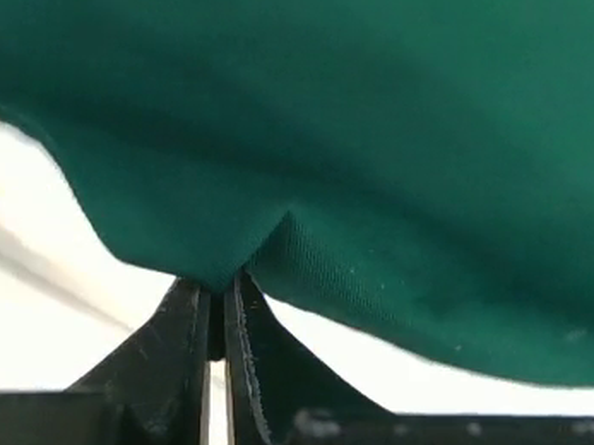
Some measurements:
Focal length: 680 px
The spot at (35, 415) appears at a camera distance of 32 mm.
Along the camera's viewing axis, the green drape @ (382, 19) is 236 mm out.
The camera sees the spot at (249, 60) at a depth of 236 mm.
The distance from the camera to the spot at (425, 230) minus the distance to the spot at (185, 43) comes out to 52 mm.
The spot at (488, 127) appears at a camera distance of 263 mm.
As far as I can tell, the spot at (444, 67) is 249 mm from the camera.
Relative to the camera, the spot at (206, 71) sits at a depth of 235 mm.
